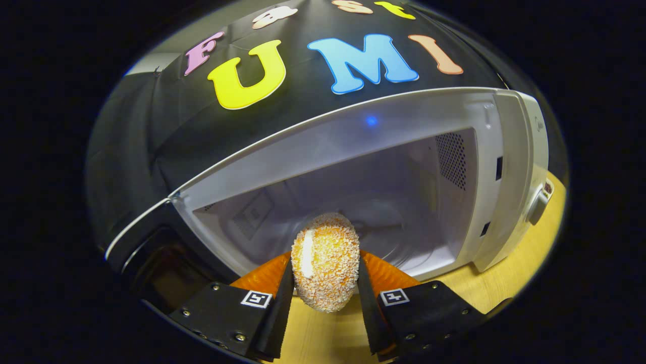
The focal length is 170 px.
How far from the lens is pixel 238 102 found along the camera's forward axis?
0.43m

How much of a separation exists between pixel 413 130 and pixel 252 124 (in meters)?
0.52

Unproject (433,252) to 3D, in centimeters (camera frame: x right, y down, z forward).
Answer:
(13.6, 9.3, 15.1)

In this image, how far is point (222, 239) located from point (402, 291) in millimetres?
173

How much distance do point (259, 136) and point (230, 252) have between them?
0.43 meters

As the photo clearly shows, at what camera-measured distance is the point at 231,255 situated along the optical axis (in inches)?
5.72

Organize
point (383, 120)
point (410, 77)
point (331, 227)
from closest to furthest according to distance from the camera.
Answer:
1. point (383, 120)
2. point (331, 227)
3. point (410, 77)

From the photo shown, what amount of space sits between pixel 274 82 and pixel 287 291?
0.58 meters

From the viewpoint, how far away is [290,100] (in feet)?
1.42

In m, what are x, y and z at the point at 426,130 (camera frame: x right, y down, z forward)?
(0.049, -0.030, 0.061)

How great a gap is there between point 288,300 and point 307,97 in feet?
1.72

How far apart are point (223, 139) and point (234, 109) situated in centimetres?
12.3

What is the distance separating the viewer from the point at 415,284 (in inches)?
2.73

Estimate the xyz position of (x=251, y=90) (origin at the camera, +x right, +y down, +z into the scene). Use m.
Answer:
(-0.241, -0.361, 0.415)

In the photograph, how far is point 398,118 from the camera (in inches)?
2.41

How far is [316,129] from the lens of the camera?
0.07 meters

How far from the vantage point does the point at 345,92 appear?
1.368 feet

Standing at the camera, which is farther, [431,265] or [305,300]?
[431,265]

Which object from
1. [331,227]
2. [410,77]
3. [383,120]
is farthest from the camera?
[410,77]

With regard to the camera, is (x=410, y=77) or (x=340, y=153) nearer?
(x=340, y=153)

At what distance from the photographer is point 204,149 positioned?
48.2cm

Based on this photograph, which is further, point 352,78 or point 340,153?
point 352,78

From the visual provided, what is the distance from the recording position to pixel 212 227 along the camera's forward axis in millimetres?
135
